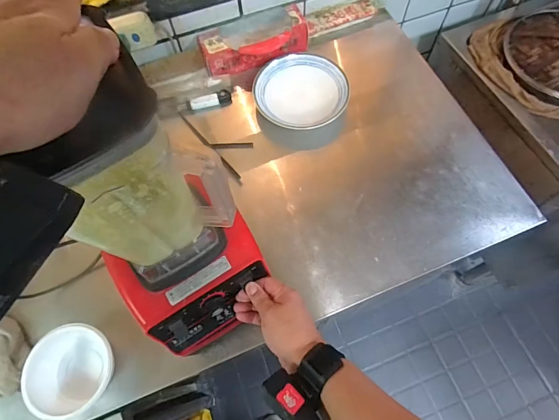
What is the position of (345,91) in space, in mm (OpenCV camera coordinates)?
(137, -247, 737)

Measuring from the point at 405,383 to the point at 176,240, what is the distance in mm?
1161

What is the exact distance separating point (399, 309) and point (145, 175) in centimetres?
123.7

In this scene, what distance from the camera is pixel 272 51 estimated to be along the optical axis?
788 mm

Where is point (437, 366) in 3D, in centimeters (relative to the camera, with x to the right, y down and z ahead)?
(55.9, 55.6, 125.7)

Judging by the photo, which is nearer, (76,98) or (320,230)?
(76,98)

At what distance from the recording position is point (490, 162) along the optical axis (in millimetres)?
696

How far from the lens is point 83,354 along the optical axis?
0.58 m

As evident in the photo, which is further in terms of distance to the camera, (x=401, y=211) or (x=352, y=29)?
(x=352, y=29)

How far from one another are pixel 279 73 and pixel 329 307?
0.50 m

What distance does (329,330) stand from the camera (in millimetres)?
1305

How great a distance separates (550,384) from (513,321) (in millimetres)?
219

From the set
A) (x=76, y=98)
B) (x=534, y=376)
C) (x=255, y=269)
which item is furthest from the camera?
(x=534, y=376)

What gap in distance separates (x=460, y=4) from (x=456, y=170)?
0.57 meters

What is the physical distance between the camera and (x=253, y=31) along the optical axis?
772 mm

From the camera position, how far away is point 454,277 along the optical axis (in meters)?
1.36

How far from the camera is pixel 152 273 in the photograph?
1.481 ft

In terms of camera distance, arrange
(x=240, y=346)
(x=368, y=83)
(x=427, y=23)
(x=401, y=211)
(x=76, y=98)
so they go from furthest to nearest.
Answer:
(x=427, y=23) > (x=368, y=83) > (x=401, y=211) > (x=240, y=346) > (x=76, y=98)

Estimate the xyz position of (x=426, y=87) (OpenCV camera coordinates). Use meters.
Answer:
(0.312, -0.259, 0.750)

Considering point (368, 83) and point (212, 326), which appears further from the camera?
point (368, 83)

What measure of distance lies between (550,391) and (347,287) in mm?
1102

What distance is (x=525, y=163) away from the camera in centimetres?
85.9

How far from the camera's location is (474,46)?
88.2cm
